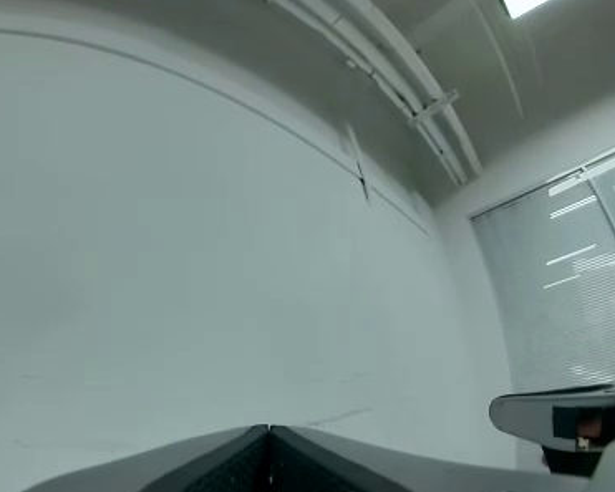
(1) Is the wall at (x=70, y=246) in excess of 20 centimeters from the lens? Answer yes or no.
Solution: yes
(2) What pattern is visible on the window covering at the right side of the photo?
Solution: The window covering has a pattern of fine, closely spaced horizontal lines.
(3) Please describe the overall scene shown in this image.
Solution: The image shows the upper part of an indoor room, dominated by a large, pale wall that appears curved by the wide-angle lens. Pipes run along the ceiling near a bright light, and a window covered by blinds is on the right. Parts of a grey and black device, probably the gripper, are visible along the bottom edge.
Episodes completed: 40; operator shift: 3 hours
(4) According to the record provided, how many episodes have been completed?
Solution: 40 episodes
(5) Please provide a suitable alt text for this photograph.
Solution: A tilted, wide-angle view from a gripper camera shows a pale wall, ceiling pipes and a window with blinds.
